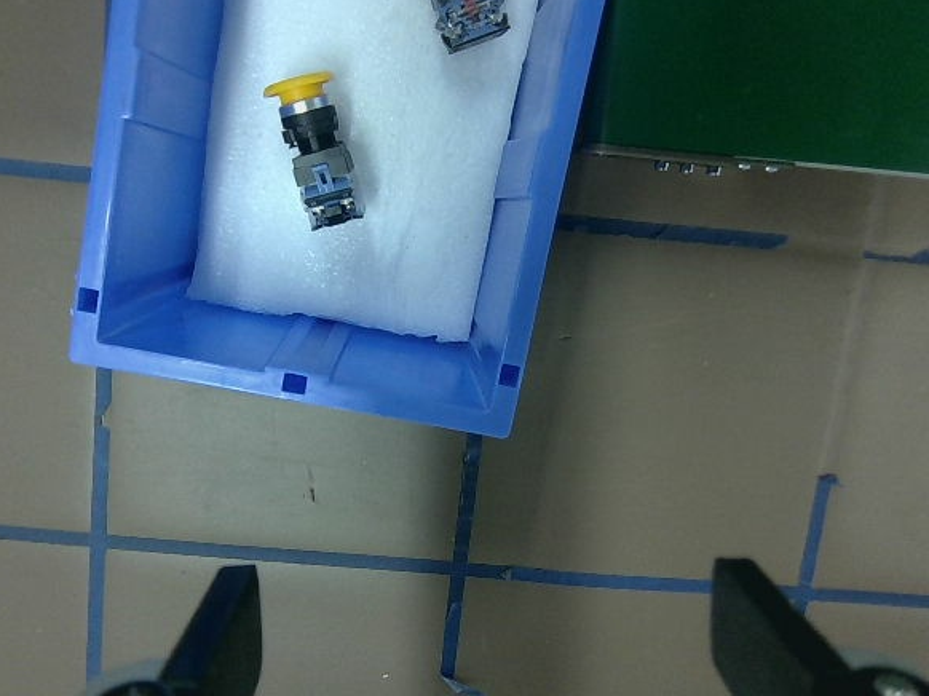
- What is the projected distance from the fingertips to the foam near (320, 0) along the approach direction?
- roughly 26 cm
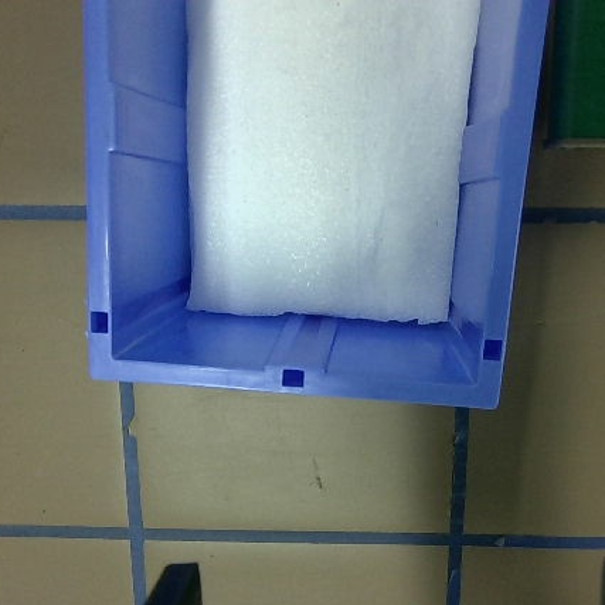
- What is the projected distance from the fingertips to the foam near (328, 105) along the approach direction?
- roughly 24 cm
